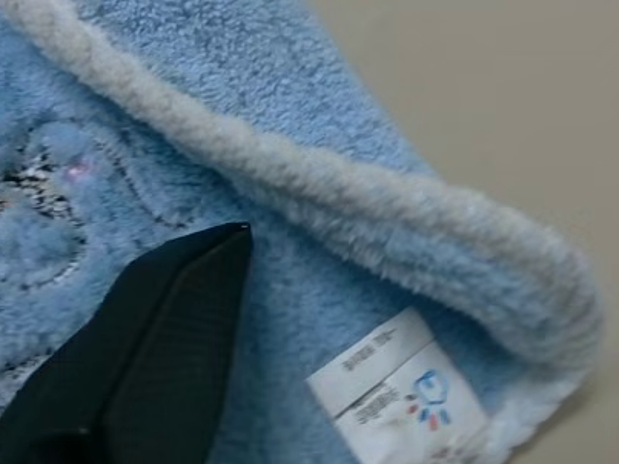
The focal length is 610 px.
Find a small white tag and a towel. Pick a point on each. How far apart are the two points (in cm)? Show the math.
Small white tag: pixel (406, 412), depth ~ 10.2 cm
Towel: pixel (126, 86), depth ~ 9.7 cm
Gap across the image ~ 7.0 cm
Depth gap = 10.2 - 9.7 = 0.5 cm
Total distance = sqrt(gap across the image**2 + depth gap**2) = sqrt(7.0**2 + 0.5**2) = 7.0 cm
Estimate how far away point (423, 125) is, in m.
0.12
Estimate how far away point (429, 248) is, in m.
0.09
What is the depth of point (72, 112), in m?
0.10
